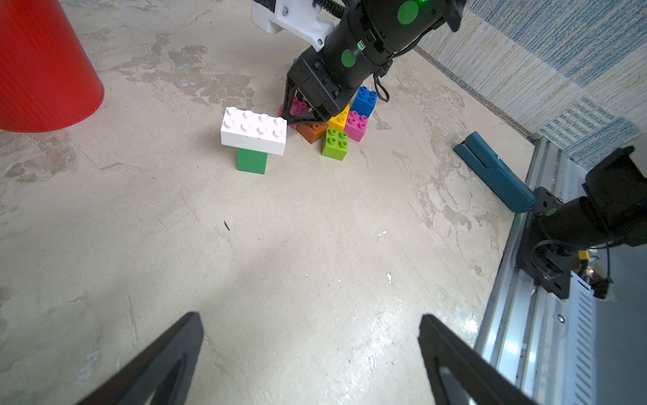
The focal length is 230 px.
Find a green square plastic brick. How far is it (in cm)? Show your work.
Location: (335, 146)
Opposite edges: (333, 158), (339, 131)
Span in pixels = sqrt((339 - 333)^2 + (158 - 131)^2) = 28 px
Physical span: about 3.8 cm
Distance from the camera = focal length * physical span / span in pixels = 230 * 3.8 / 28 = 31.2 cm
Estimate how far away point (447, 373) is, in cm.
8.1
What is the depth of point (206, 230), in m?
0.22
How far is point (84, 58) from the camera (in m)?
0.23
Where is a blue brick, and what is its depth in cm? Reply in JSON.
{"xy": [362, 106], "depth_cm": 34.8}
